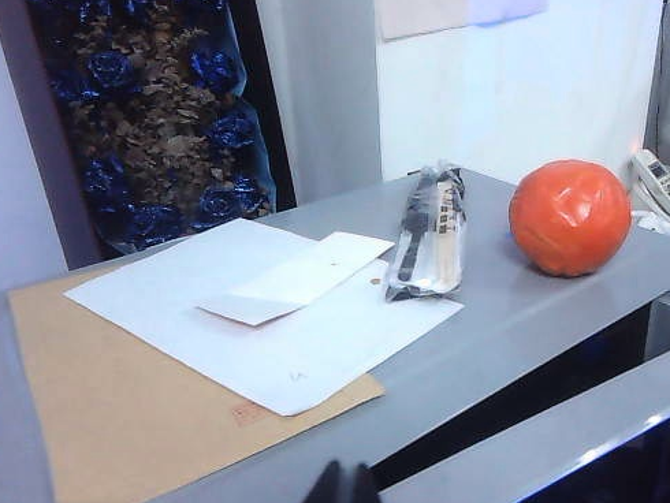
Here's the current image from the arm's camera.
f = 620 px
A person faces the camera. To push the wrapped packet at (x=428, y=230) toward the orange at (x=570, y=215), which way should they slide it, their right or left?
left
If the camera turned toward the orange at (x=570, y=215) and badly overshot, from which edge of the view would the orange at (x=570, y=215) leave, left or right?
left
